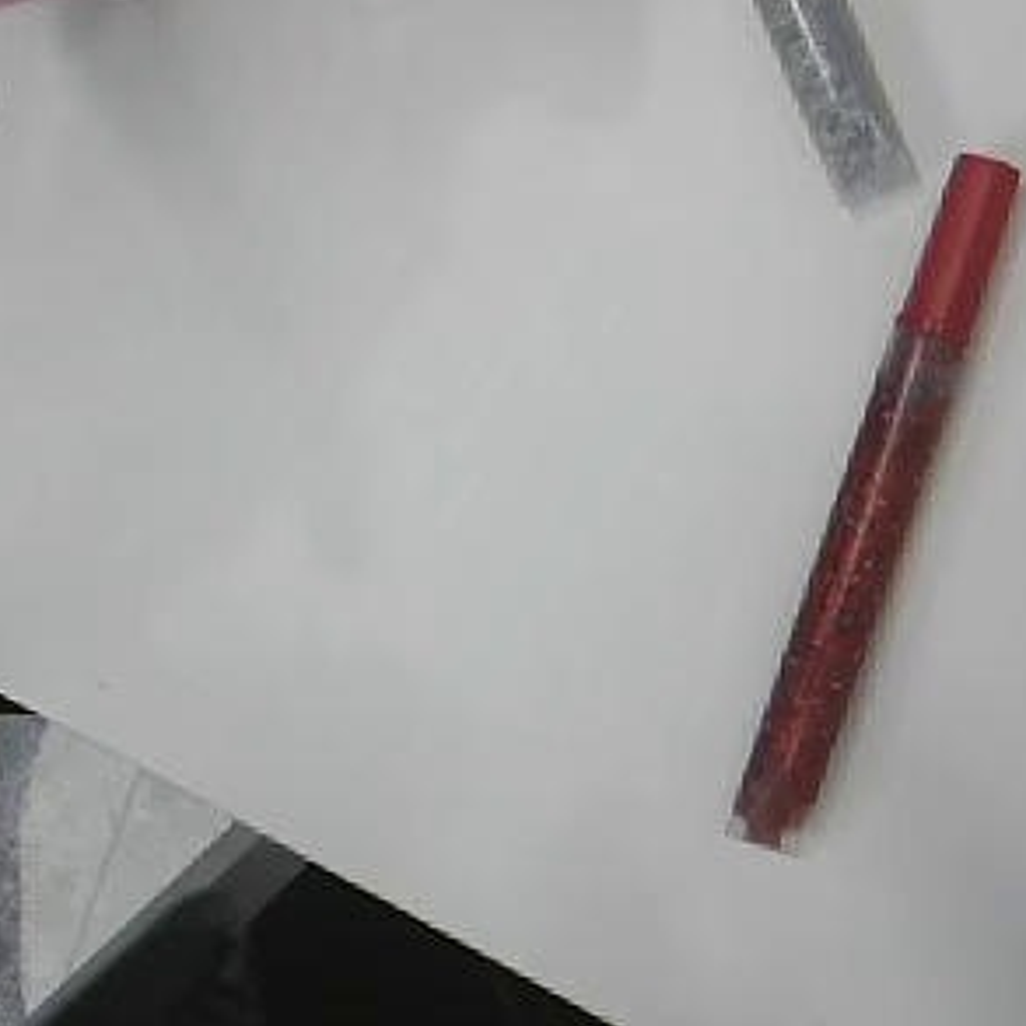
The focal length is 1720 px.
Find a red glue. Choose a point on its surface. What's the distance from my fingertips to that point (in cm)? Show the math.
Where the fingertips would meet: pixel (648, 935), depth ≈ 12.1 cm
Red glue: pixel (880, 502), depth ≈ 30.8 cm
Forward = object depth - fingertip depth = 30.8 - 12.1 = 18.7 cm
Right of the fingertips ≈ 4.0 cm
Down from the fingertips ≈ -3.8 cm
Distance = √(forward² + right² + down²) = √(18.7² + 4.0² + (-3.8)²) = 19.5 cm
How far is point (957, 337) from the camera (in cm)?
30.6
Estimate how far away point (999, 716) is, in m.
0.313
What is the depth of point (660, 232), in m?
0.333
